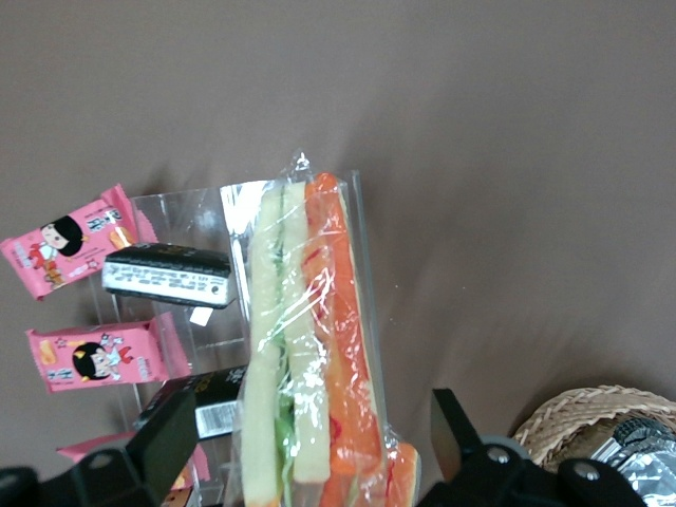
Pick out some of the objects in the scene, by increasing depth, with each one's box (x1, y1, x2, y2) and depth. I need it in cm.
- wrapped sandwich: [222, 169, 419, 507], 14.5 cm
- pink snack packet: [0, 185, 137, 300], 31.4 cm
- silver foil package: [592, 418, 676, 507], 32.8 cm
- pink snack packet: [26, 319, 169, 393], 33.0 cm
- woven basket: [513, 386, 676, 471], 34.7 cm
- clear plastic container: [90, 188, 247, 505], 38.6 cm

